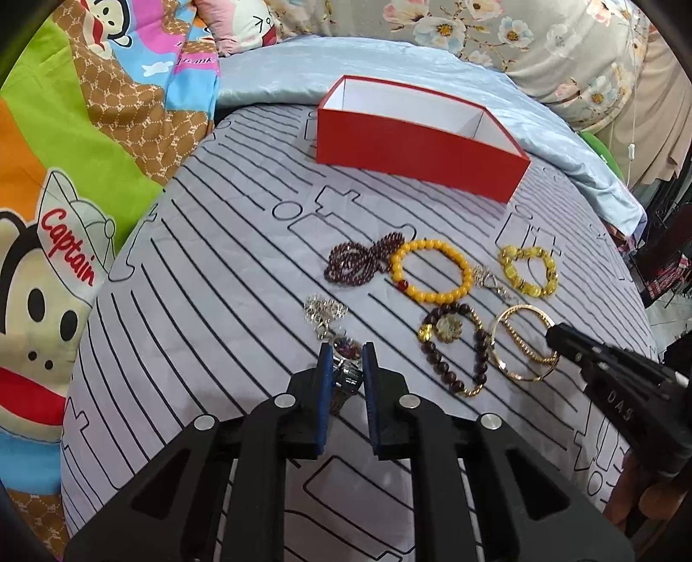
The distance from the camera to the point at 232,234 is 19.9 cm.
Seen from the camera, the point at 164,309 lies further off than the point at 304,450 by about 9.1 cm.
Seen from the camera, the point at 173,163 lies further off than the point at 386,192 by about 6.2 cm.
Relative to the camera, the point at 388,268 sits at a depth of 19.5 cm.
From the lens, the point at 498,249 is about 22.1 cm away.
